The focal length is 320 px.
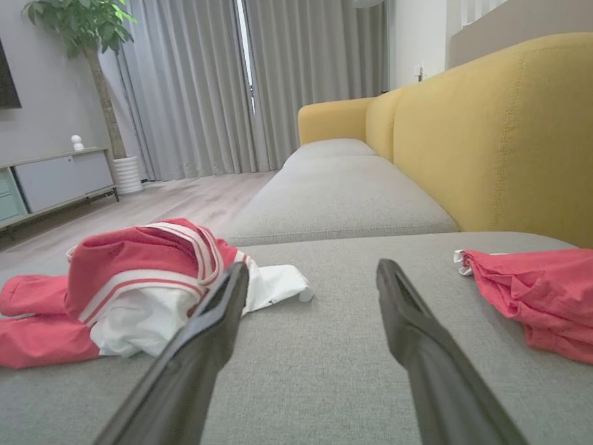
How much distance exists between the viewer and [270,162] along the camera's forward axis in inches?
155.82

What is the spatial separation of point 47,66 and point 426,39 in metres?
3.083

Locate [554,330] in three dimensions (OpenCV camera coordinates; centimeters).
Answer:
(20.4, 8.5, 23.6)

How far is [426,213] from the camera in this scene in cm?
72.2

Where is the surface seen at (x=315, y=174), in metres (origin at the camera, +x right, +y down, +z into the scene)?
(0.068, -0.172, 1.173)

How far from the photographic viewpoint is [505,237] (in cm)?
49.9

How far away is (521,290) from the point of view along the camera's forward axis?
0.255 meters

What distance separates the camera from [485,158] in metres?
0.627

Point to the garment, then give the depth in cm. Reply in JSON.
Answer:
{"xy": [132, 285], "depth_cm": 27.8}

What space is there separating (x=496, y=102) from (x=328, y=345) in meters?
0.579

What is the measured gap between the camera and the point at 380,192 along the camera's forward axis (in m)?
0.858

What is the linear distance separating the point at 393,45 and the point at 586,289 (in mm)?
3426

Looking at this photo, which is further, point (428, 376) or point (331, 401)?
point (331, 401)

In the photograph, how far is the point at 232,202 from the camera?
259.1 centimetres

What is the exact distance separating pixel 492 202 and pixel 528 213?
68mm

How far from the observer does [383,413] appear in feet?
0.701

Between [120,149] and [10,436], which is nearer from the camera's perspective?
[10,436]

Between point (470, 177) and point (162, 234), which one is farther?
point (470, 177)
